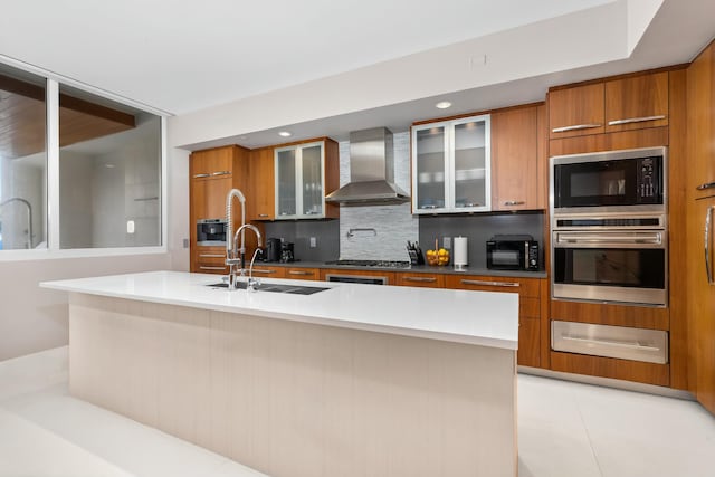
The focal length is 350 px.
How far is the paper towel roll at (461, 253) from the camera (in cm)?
343.0
